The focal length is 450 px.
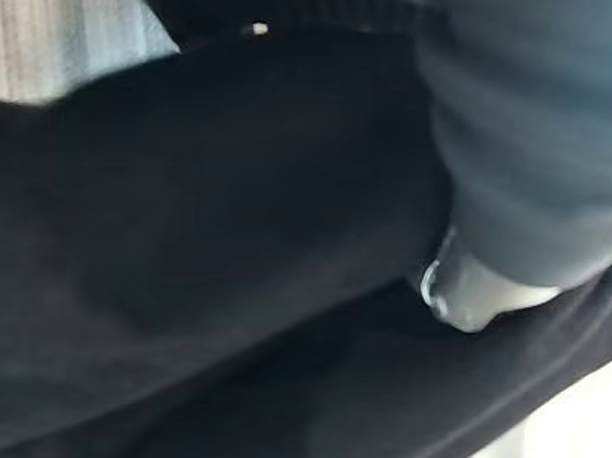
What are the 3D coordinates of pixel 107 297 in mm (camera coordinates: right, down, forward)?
(-33, 11, 85)

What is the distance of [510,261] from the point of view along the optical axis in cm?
7.6

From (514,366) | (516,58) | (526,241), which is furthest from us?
(514,366)

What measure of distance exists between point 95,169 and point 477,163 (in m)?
0.07

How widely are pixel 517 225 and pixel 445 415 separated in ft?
0.16

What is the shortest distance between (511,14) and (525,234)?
38 millimetres

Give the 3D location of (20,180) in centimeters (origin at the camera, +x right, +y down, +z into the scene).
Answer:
(-4.8, -0.9, 8.4)

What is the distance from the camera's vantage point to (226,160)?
0.277ft

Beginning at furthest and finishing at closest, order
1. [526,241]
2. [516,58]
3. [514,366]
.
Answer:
[514,366]
[526,241]
[516,58]

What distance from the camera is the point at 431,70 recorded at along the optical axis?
60 millimetres

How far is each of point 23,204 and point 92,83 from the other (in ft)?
0.08

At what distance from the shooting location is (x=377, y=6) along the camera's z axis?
9.0 cm

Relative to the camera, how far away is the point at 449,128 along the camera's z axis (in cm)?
6.5

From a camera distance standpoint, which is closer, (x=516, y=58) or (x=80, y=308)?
(x=516, y=58)

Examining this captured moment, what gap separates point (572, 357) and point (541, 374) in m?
0.01

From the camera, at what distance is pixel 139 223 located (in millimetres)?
85

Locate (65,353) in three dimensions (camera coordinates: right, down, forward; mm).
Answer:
(-40, 21, 86)

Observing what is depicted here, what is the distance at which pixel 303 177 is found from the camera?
0.271 ft

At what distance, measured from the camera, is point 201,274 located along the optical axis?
84mm

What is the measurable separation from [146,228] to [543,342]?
8.3 centimetres

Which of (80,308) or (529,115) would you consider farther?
(80,308)

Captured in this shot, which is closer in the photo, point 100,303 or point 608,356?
point 100,303

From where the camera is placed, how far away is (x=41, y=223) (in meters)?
0.08
